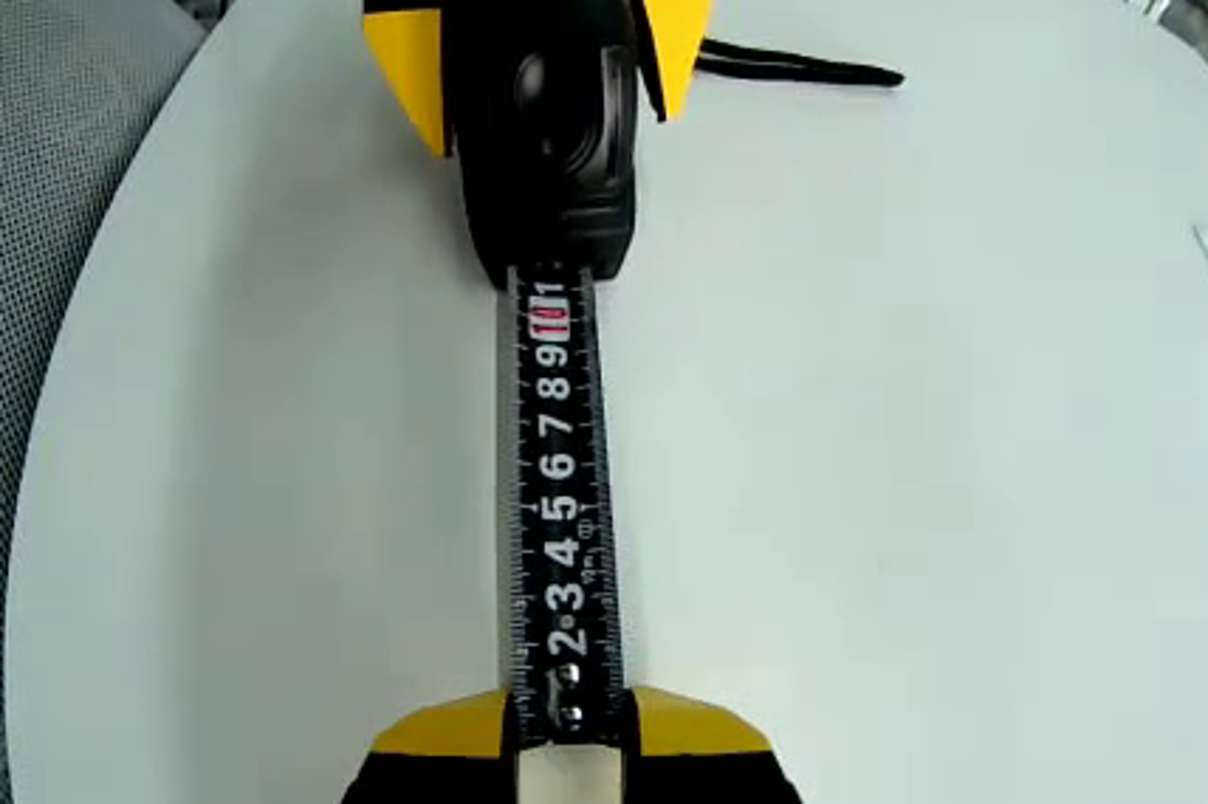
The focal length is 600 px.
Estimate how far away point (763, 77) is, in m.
0.204
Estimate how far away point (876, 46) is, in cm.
22.2
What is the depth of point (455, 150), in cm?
18.8
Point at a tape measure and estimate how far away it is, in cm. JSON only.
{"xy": [563, 548], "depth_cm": 12.6}
